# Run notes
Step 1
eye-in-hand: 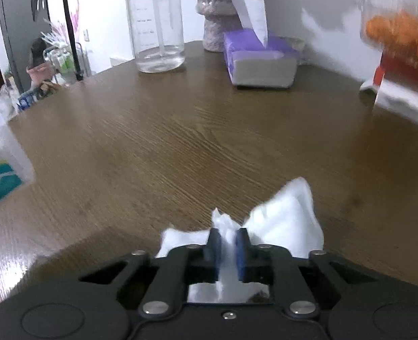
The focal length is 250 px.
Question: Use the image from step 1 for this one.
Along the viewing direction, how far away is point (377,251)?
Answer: 15.1 cm or so.

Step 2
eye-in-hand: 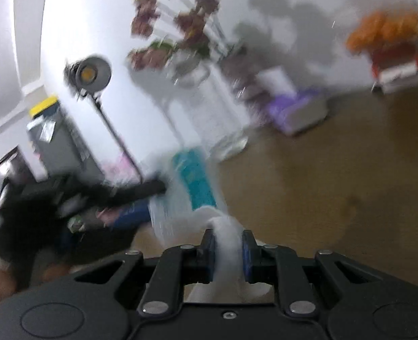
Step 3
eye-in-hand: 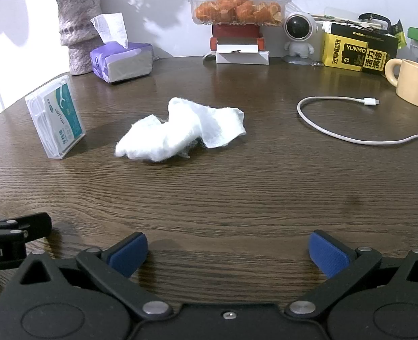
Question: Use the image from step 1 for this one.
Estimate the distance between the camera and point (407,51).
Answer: About 23.7 cm.

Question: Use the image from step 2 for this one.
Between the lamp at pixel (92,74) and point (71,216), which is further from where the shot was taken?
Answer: The lamp at pixel (92,74) sits farther back.

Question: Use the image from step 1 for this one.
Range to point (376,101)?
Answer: 32.9 cm.

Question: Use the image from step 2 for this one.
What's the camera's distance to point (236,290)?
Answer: Its depth is about 10.9 cm.

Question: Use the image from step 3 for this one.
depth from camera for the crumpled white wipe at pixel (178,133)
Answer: Roughly 22.9 cm.

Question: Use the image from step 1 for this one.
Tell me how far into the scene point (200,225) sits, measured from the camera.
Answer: Estimated at 18.7 cm.

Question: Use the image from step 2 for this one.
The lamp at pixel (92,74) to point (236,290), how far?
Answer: Straight line: 119.5 cm.

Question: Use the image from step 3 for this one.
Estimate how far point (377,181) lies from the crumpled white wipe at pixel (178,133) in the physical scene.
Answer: Estimated: 18.9 cm.

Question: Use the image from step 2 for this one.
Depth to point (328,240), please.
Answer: The camera is 20.3 cm from point (328,240).

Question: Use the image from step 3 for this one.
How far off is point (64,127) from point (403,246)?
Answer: I get 33.9 cm.

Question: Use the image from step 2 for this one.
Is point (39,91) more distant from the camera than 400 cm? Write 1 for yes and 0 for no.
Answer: 0

